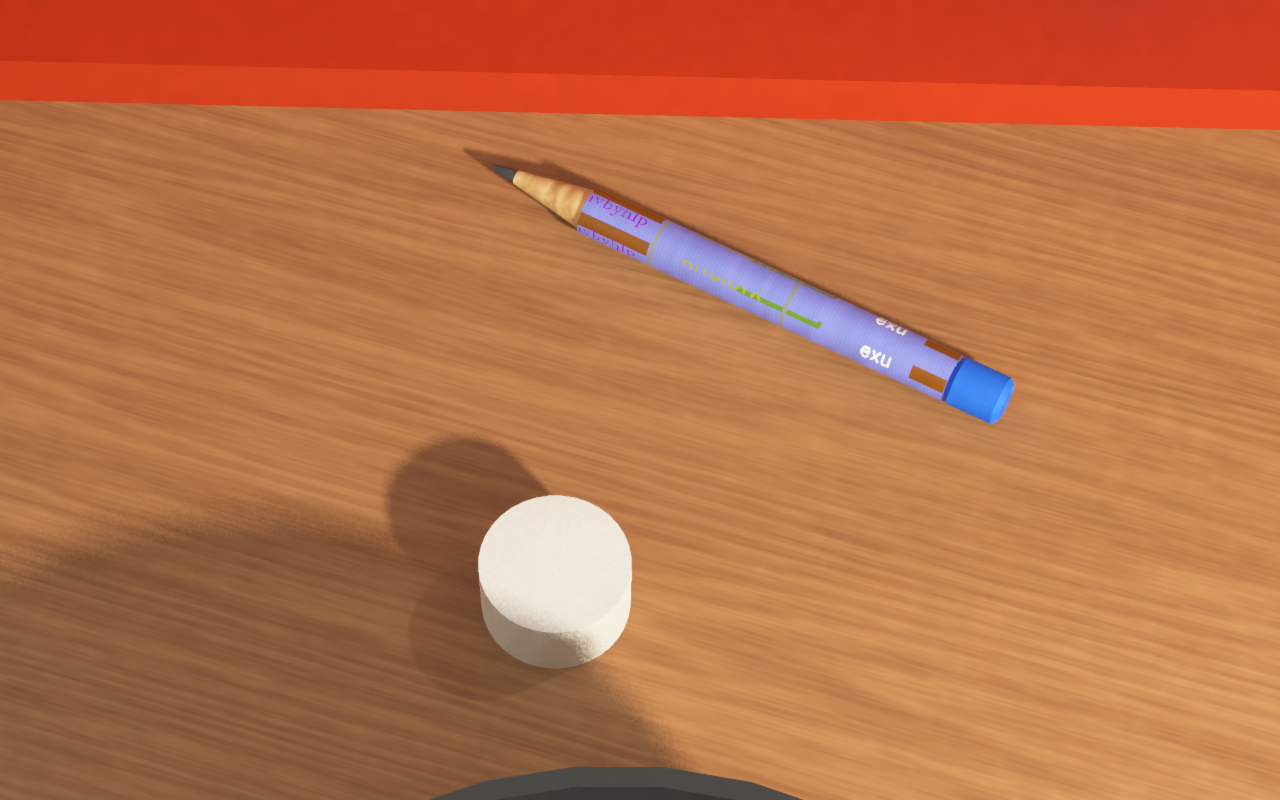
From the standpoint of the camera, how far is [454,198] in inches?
18.54

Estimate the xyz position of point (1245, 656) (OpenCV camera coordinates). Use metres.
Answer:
(0.100, 0.042, 0.427)

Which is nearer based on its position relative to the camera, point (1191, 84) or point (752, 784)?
point (752, 784)

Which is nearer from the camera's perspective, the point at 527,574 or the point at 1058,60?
the point at 527,574

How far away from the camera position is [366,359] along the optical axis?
454mm

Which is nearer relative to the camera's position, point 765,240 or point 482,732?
point 482,732

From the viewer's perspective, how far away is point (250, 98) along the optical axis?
0.479 meters

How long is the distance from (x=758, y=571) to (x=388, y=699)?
0.214ft

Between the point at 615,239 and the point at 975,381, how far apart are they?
0.226ft

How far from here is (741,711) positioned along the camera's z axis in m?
0.421

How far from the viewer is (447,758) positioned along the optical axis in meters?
0.416

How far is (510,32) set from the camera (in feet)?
1.560

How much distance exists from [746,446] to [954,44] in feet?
0.290

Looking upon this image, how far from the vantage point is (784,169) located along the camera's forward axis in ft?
1.560

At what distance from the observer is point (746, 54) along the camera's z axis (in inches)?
18.65

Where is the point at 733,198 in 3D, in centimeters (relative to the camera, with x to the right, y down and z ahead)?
(1.7, -3.7, 47.2)

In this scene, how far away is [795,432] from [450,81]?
92 millimetres
